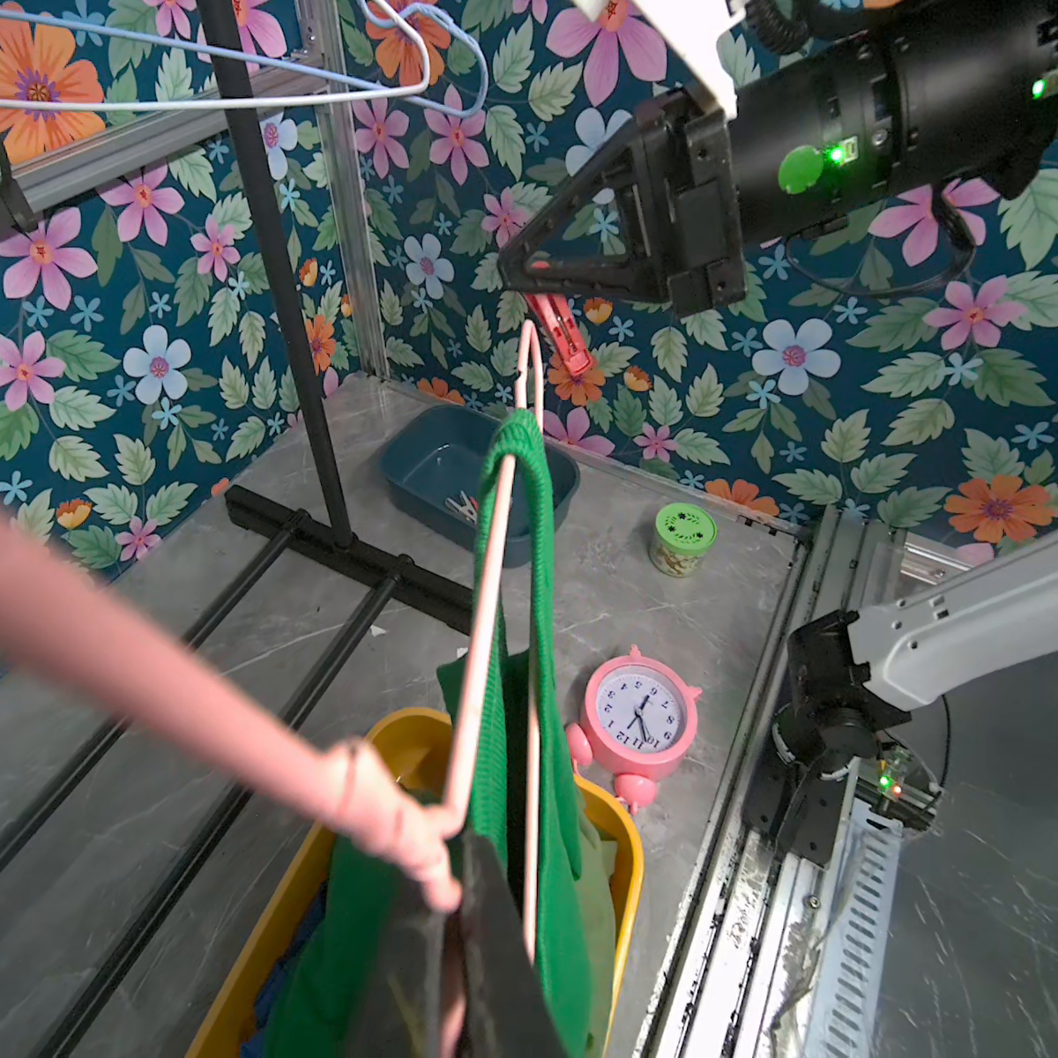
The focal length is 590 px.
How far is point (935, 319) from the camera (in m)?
0.577
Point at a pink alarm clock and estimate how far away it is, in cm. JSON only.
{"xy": [639, 725], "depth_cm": 57.7}
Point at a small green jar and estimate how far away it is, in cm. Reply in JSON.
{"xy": [686, 531], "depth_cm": 68.8}
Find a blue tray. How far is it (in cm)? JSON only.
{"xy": [433, 457], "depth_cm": 85.8}
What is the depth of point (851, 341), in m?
0.631
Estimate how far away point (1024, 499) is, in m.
0.626
